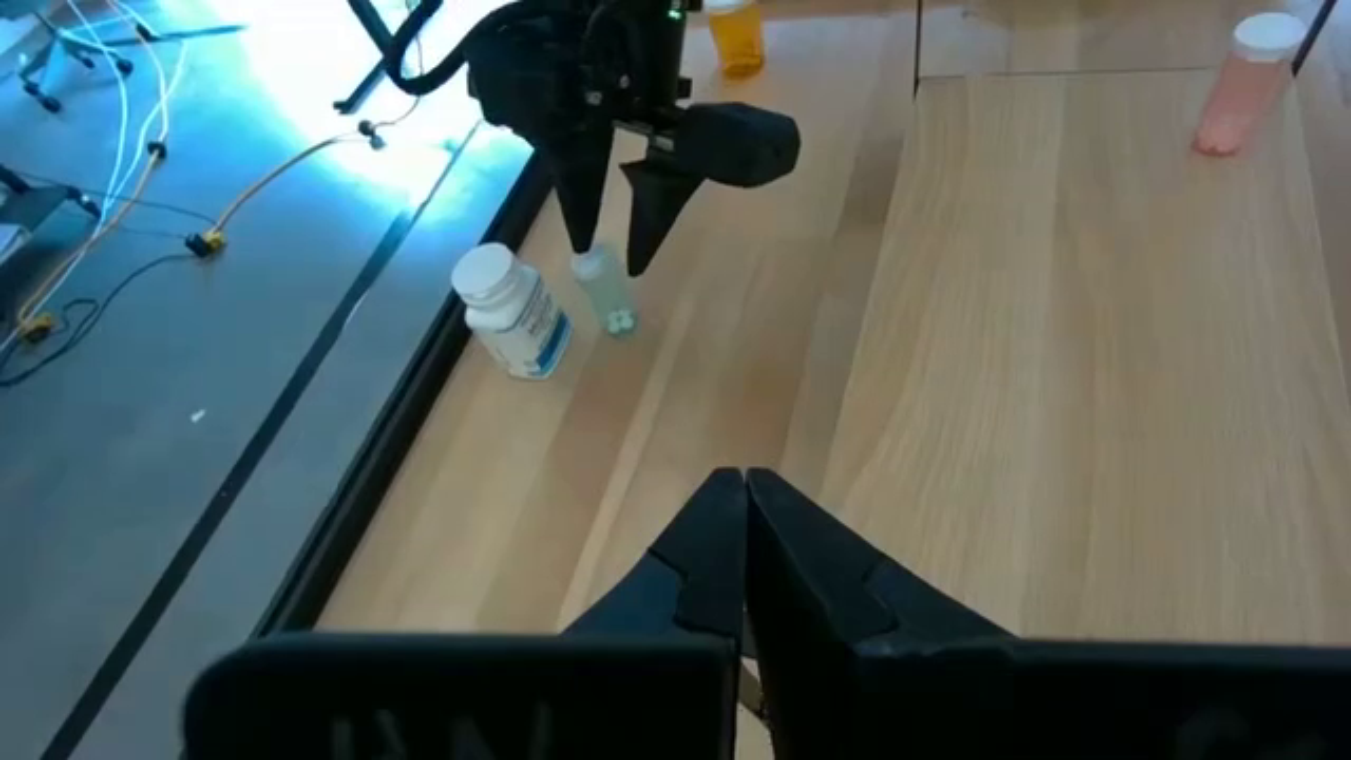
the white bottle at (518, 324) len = 90 millimetres.
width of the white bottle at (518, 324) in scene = 50 millimetres.
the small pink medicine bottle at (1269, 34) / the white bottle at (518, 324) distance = 400 millimetres.
